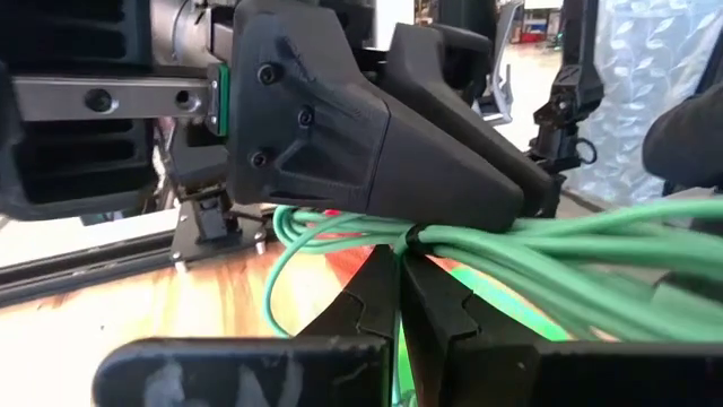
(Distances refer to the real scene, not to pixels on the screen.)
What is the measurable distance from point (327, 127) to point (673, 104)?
1715 millimetres

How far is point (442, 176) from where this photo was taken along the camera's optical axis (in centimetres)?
9.4

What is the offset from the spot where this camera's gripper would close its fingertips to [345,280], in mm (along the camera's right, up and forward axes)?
(-35, -76, 364)

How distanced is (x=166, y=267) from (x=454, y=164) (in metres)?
0.548

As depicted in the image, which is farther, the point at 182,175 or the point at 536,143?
the point at 536,143

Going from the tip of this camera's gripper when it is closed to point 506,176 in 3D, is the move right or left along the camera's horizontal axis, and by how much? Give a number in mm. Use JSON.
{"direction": "right", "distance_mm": 29}

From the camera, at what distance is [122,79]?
95mm

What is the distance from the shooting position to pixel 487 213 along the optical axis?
9.4 centimetres

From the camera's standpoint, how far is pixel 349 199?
10.6 cm

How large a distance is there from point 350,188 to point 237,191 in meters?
0.037

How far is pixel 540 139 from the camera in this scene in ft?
1.984

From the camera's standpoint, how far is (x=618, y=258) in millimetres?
83

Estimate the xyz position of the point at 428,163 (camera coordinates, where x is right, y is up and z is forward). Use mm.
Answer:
(17, 11, 94)

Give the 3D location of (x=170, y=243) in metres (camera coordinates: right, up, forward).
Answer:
(-0.309, -0.058, 0.578)

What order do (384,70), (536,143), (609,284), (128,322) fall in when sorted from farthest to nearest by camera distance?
(536,143)
(128,322)
(384,70)
(609,284)

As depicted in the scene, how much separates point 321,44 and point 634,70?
1727mm

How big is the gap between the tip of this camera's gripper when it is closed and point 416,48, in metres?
0.076

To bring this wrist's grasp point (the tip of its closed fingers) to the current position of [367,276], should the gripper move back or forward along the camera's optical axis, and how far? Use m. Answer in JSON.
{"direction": "back", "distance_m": 0.025}

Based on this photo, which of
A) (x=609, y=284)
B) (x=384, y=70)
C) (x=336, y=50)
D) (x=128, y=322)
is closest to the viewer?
(x=609, y=284)

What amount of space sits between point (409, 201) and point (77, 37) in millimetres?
94

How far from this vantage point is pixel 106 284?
50.6cm

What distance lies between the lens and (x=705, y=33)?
1.214 metres

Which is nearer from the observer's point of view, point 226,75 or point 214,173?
point 226,75

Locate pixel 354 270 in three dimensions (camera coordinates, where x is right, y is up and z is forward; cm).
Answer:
(-1.3, -8.1, 46.6)

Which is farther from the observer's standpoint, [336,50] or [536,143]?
[536,143]

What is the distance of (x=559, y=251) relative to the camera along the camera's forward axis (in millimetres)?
88

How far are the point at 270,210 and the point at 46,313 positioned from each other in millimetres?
320
